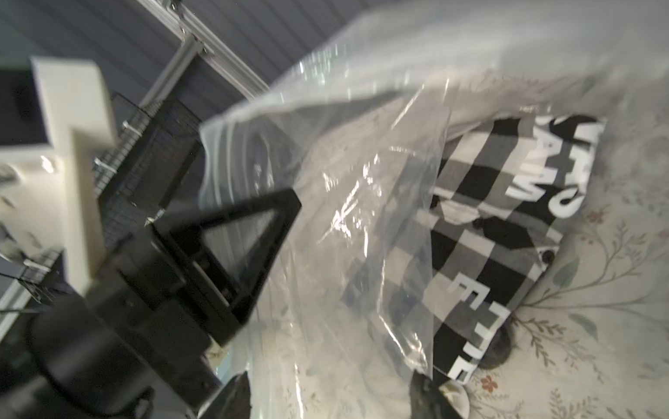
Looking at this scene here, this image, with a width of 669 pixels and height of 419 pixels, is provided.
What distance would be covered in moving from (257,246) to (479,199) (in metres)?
0.26

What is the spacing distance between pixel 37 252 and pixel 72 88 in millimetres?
68

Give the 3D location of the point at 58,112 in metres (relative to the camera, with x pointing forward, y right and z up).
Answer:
(0.118, -0.110, 0.036)

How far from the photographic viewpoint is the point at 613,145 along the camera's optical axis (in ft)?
1.01

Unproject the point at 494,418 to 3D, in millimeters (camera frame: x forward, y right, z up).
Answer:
(261, 147, -179)

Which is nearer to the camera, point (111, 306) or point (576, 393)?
point (111, 306)

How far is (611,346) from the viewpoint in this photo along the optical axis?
234 mm

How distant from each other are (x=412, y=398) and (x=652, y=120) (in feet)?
1.25

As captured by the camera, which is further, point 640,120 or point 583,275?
point 640,120

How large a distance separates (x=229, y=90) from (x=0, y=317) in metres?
0.61

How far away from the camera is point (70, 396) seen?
0.12m

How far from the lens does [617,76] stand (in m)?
0.34

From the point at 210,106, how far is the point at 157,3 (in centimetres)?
22.0

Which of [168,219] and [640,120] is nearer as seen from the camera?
[168,219]

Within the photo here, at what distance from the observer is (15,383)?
11.6cm

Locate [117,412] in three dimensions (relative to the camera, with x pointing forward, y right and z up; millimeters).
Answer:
(129, -100, -87)

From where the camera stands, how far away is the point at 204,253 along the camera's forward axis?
151 mm

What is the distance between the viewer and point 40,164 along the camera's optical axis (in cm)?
11.9

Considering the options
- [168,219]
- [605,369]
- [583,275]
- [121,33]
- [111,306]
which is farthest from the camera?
[121,33]

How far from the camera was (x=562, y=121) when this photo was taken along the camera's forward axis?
301mm

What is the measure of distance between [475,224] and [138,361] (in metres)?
0.31

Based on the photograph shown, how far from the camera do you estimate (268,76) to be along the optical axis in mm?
777

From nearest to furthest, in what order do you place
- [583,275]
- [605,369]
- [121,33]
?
[605,369] → [583,275] → [121,33]
